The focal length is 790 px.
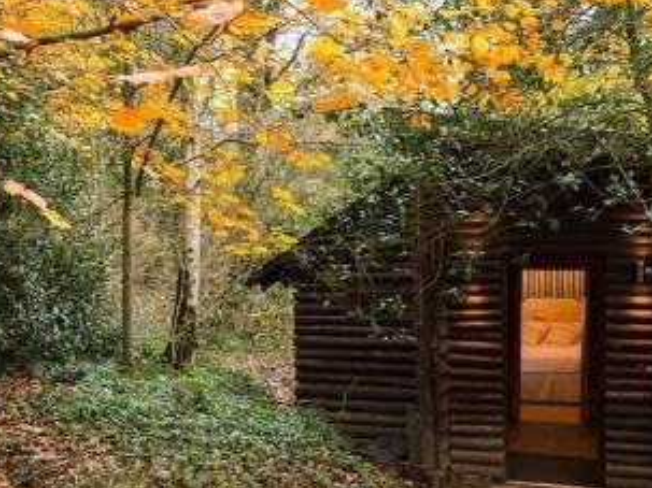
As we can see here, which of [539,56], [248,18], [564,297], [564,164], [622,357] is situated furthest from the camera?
[564,297]

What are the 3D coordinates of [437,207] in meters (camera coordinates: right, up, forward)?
(1.23, 0.39, 8.64)

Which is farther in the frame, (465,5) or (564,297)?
(564,297)

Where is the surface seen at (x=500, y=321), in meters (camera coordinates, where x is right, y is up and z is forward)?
(2.20, -0.98, 9.81)

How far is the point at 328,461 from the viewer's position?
821 centimetres

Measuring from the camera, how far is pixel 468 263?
8.62m

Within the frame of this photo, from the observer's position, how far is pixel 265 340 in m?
16.8

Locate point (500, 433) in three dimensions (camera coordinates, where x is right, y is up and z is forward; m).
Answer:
(2.23, -2.43, 9.83)

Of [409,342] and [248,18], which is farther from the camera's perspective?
[409,342]

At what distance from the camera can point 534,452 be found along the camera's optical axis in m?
10.7

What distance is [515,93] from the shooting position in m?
7.09

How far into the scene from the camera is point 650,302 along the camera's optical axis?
9199 millimetres

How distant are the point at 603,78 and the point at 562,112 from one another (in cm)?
127

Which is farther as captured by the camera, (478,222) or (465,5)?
(478,222)

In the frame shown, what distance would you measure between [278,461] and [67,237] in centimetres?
478

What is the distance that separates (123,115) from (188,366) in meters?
9.44

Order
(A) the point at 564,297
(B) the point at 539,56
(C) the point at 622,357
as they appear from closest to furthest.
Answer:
(B) the point at 539,56 → (C) the point at 622,357 → (A) the point at 564,297

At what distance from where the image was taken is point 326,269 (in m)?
9.42

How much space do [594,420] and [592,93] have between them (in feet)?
16.6

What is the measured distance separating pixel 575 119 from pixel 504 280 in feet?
8.98

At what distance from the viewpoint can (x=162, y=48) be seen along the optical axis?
9067mm

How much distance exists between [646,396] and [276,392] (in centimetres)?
569

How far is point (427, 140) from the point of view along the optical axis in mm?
8209
